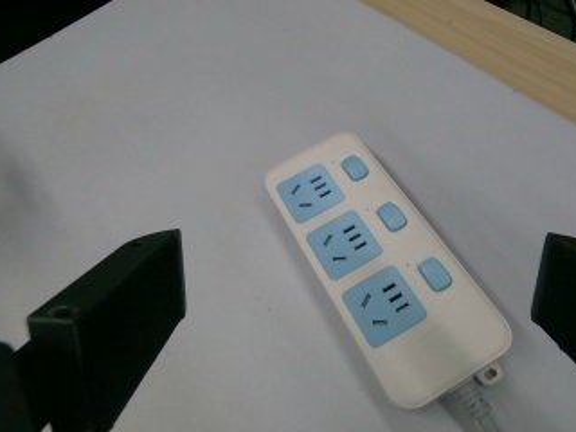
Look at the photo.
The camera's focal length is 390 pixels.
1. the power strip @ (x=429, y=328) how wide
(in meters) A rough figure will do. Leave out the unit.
0.07
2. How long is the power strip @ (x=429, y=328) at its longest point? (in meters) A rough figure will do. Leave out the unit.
0.16
